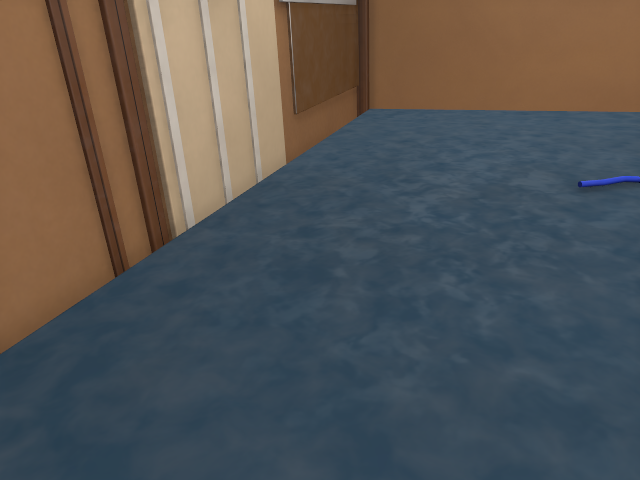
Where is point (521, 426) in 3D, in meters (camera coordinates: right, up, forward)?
(0.149, -0.138, 0.354)

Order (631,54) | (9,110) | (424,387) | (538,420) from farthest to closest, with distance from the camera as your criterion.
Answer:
(631,54), (9,110), (424,387), (538,420)

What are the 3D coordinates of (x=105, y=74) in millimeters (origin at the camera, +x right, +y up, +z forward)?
(-390, 301, 872)

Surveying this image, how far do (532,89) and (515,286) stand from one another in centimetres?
187.0

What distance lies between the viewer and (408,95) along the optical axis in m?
2.302

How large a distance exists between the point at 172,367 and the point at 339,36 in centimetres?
184.4

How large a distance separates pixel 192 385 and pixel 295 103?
137.7cm

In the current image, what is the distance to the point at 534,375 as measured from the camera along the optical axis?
403 mm

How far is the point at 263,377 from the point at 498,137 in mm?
981

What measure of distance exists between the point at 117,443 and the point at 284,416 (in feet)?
0.410

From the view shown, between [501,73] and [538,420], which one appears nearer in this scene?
[538,420]

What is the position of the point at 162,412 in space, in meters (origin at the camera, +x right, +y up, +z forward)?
(-0.126, -0.138, 0.384)

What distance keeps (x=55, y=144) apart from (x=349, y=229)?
50.6 centimetres

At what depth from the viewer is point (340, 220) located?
73.7 centimetres

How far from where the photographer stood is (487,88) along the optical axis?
2.171 m

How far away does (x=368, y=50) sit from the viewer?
226.9 cm

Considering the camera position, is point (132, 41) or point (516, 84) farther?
point (516, 84)

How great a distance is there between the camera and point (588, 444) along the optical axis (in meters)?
0.337

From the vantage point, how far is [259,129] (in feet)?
4.645

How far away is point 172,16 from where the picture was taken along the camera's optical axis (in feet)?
3.296

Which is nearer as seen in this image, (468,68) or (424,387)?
(424,387)

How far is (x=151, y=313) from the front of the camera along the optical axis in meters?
0.520

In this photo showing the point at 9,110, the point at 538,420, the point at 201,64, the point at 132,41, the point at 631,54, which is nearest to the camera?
the point at 538,420
